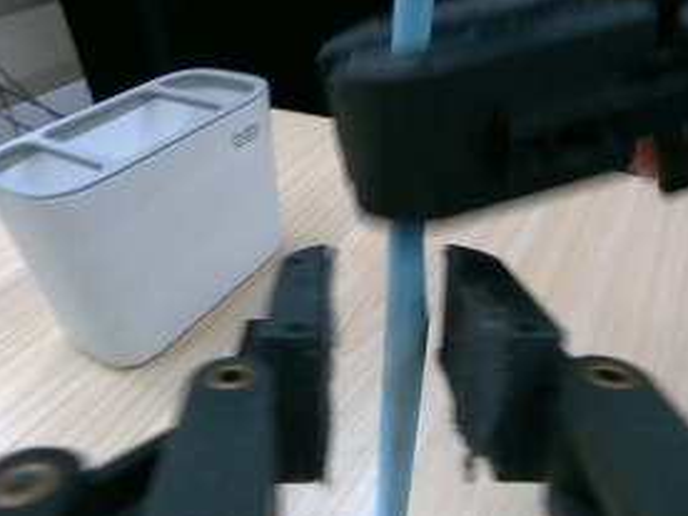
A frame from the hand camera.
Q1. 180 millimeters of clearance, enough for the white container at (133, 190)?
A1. Yep.

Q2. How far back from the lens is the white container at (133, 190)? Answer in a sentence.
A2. The white container at (133, 190) appears at a camera distance of 242 millimeters.

